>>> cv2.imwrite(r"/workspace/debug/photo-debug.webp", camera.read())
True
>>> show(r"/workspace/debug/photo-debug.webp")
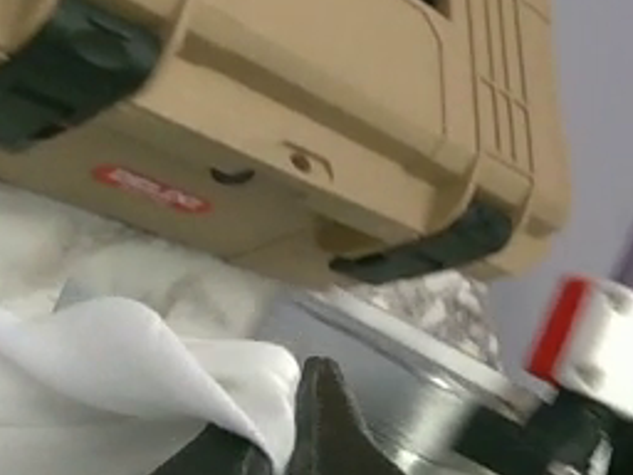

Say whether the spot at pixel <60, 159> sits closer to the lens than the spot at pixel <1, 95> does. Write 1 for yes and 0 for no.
0
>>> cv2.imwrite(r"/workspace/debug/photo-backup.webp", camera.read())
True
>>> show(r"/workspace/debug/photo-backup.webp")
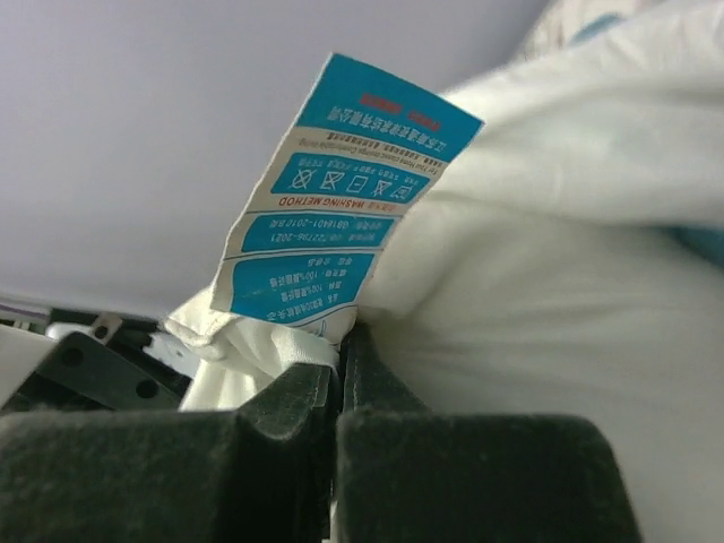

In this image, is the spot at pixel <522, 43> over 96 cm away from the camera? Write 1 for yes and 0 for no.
0
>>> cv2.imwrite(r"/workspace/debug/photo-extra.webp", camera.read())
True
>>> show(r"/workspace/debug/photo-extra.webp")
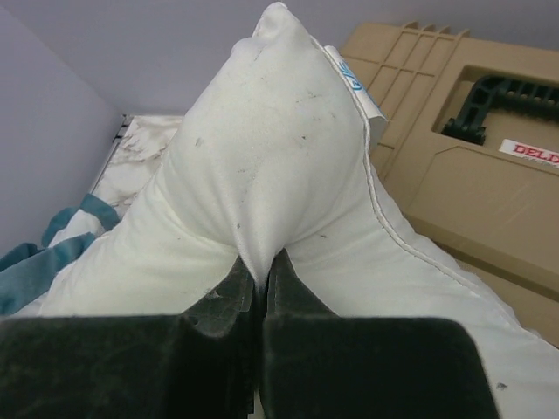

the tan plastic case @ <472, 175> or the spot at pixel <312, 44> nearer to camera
Of the tan plastic case @ <472, 175> and the spot at pixel <312, 44>, the shallower in depth is the spot at pixel <312, 44>.
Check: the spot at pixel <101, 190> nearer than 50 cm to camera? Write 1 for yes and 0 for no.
0
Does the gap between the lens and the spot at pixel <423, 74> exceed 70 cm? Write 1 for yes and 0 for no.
0
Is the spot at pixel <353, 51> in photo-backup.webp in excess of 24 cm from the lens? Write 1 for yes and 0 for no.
1
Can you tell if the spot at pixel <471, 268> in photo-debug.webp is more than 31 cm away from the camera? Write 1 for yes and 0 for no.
1
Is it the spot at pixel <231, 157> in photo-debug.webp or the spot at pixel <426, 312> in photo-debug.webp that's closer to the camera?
Comparing how far the spot at pixel <231, 157> in photo-debug.webp and the spot at pixel <426, 312> in photo-debug.webp are from the camera, the nearer is the spot at pixel <231, 157> in photo-debug.webp.
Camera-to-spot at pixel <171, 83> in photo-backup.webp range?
The range from the camera to the spot at pixel <171, 83> in photo-backup.webp is 53.8 cm.
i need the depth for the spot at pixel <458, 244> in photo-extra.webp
Measured from the camera, the spot at pixel <458, 244> in photo-extra.webp is 25.5 cm away.
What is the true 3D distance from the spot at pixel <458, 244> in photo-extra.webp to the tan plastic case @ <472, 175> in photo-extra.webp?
In the real scene, the spot at pixel <458, 244> in photo-extra.webp and the tan plastic case @ <472, 175> in photo-extra.webp are separated by 5.6 cm, point to point.
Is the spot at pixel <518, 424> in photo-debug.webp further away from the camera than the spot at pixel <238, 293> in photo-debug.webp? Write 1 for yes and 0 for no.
0
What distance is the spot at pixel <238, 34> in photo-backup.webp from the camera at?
The spot at pixel <238, 34> in photo-backup.webp appears at a camera distance of 51.9 cm.
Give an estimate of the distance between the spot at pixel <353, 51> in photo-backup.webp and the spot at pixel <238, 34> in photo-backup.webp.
The spot at pixel <238, 34> in photo-backup.webp lies at a distance from the spot at pixel <353, 51> in photo-backup.webp of about 14.1 cm.
